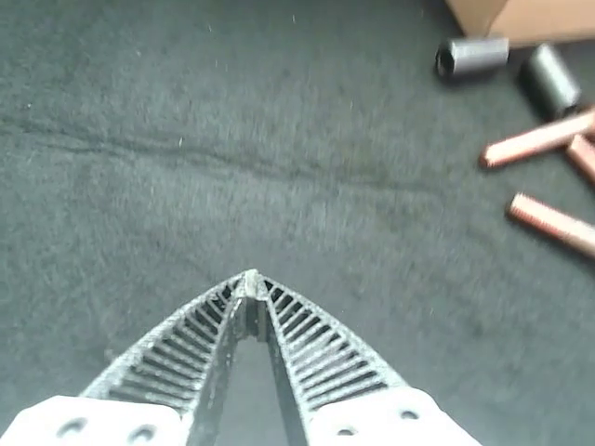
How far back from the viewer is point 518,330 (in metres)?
0.171

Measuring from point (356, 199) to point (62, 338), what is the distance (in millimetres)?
126

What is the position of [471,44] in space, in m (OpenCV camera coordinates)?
(0.092, -0.086, 0.212)

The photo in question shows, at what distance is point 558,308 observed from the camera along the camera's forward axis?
177 millimetres

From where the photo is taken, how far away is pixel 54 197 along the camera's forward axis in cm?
16.8

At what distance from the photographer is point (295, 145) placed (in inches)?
7.59

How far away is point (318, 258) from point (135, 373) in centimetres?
9.9

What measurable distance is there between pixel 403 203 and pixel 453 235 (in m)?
0.025

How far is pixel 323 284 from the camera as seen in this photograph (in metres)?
0.169

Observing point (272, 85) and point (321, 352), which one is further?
point (272, 85)

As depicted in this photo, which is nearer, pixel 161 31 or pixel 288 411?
pixel 288 411

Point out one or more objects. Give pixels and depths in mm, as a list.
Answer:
- tabletop (186, 111): 192 mm

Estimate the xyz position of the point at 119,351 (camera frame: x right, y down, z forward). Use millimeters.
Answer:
(-59, 48, 150)

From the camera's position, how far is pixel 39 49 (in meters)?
0.195

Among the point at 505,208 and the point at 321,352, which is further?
the point at 505,208

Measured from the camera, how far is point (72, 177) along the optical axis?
17.3 cm

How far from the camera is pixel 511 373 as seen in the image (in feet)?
0.539

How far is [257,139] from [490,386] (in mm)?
138
